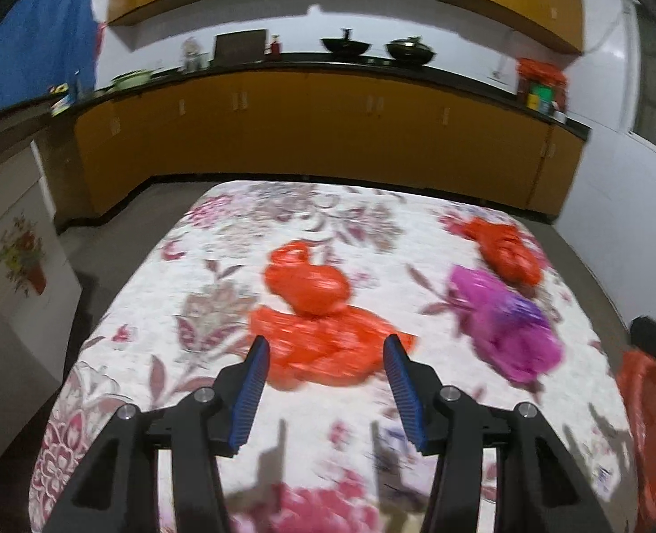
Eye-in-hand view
Any idea how far the flat orange bag seen at <320, 346> is from the floral cloth seen at <222, 260>?
[A] 0.047 m
[B] 0.155 m
[C] 0.085 m
-> B
The magenta bag seen at <504, 323> from the spot at pixel <545, 199>, distance?
[A] 4.168 m
[B] 0.963 m
[C] 8.673 m
[D] 2.003 m
-> D
I want to know how far the spot at pixel <440, 126> is from the spot at pixel <218, 277>.
[A] 2.681 m
[B] 1.536 m
-> B
Estimate depth: the magenta bag seen at <504, 323>.
[A] 0.082 m
[B] 0.378 m
[C] 0.176 m
[D] 0.038 m
-> C
Please tell me the depth of the flat orange bag seen at <320, 346> as seen from the camera.
[A] 0.066 m
[B] 0.040 m
[C] 0.110 m
[D] 0.182 m
-> D
Checking: how far is the knotted orange bag seen at <307, 287> from the spot at pixel <194, 64>?
[A] 1.124 m
[B] 0.588 m
[C] 2.147 m
-> C
